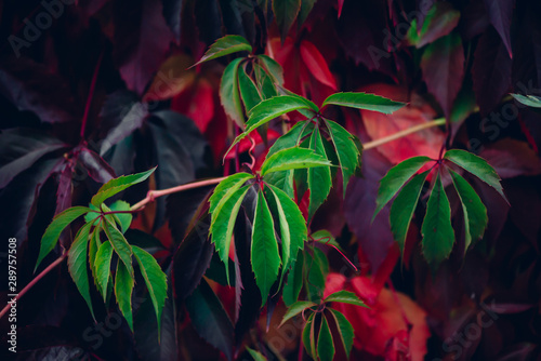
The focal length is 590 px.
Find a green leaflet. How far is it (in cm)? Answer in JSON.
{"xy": [264, 249], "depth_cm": 37.6}
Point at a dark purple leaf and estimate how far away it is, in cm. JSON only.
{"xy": [490, 71], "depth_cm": 48.6}
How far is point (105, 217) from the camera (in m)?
0.403
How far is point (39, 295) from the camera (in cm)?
50.5
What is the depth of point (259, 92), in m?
0.449
